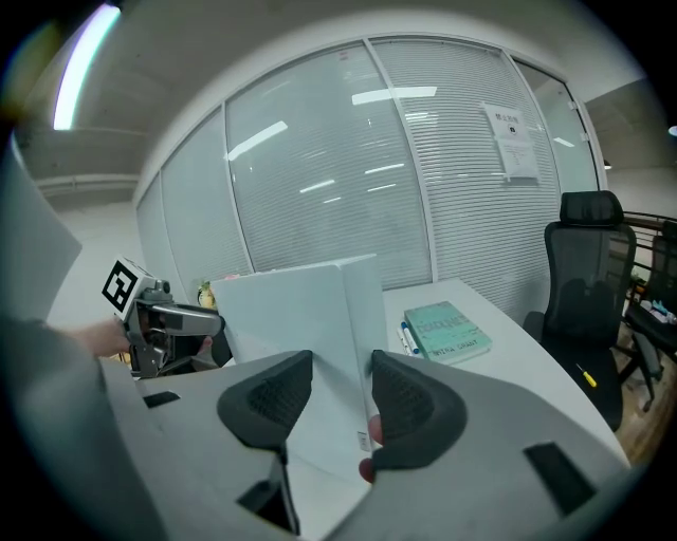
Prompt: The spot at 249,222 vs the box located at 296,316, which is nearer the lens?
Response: the box located at 296,316

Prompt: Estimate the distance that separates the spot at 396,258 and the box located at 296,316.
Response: 32.4 in

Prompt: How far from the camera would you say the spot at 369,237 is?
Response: 33.4 in

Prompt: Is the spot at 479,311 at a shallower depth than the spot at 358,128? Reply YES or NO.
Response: YES

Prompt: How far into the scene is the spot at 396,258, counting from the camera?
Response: 33.4 in

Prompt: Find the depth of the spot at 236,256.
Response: 41.0 in

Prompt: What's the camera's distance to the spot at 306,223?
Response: 35.1 in

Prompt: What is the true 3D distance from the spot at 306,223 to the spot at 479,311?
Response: 36.5 in

